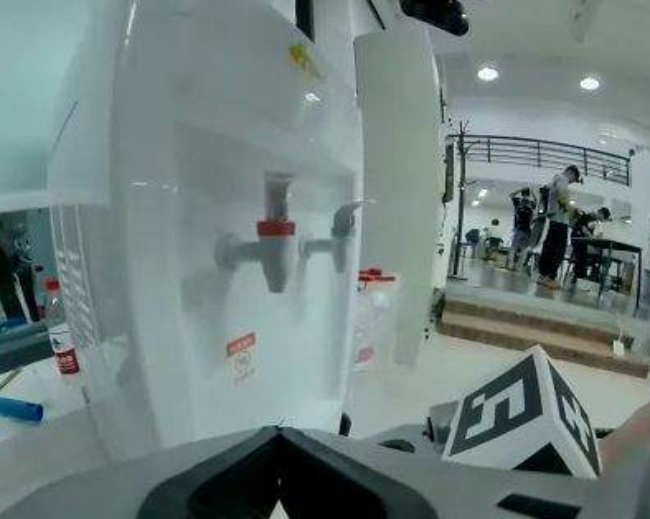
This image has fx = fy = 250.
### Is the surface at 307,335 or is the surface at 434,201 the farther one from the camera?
the surface at 434,201

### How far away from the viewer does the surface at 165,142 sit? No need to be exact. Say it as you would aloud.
ten centimetres

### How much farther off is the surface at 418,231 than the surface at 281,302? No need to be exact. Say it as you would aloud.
one hundred one centimetres

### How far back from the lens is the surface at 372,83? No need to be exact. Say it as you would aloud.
one hundred twenty-seven centimetres

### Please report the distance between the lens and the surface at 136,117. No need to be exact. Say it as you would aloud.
eight centimetres

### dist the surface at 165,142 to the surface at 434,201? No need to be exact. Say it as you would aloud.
one hundred twenty-seven centimetres

